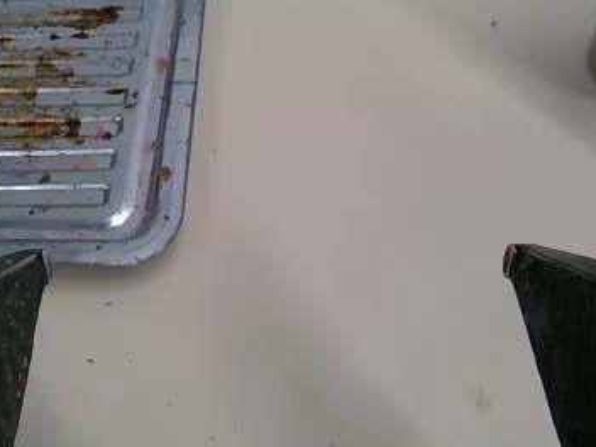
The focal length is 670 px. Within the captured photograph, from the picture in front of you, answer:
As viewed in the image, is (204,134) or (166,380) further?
(204,134)

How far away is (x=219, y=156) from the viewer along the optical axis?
0.690 ft

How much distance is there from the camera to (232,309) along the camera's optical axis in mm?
178

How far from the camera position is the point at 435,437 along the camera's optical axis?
156 millimetres

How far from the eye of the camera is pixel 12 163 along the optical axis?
8.05 inches

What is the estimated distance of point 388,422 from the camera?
0.159 m

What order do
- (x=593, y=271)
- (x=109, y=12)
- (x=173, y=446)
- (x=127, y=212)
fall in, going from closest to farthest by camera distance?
(x=593, y=271) < (x=173, y=446) < (x=127, y=212) < (x=109, y=12)

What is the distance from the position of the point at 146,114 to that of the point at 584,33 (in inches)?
6.44

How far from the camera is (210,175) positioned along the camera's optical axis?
0.675 feet

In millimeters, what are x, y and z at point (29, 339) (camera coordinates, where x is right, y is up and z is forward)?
(-38, -16, 92)

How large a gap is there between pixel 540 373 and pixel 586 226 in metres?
0.120

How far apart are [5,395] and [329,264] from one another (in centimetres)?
11.5

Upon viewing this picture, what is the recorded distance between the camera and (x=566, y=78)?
0.241m

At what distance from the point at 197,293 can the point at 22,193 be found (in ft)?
0.212

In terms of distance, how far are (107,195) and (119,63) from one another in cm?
5.9

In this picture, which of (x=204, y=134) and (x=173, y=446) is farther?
(x=204, y=134)

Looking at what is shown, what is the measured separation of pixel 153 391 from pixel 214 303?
2.9cm

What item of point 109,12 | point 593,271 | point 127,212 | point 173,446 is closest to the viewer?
point 593,271

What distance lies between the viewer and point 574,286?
0.286ft

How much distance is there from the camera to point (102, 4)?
0.249 metres

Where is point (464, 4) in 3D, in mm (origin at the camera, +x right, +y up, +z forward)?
(64, 85, 262)

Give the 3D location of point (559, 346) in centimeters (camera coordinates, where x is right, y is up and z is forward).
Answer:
(3.5, -1.6, 9.1)

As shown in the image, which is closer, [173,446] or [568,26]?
[173,446]
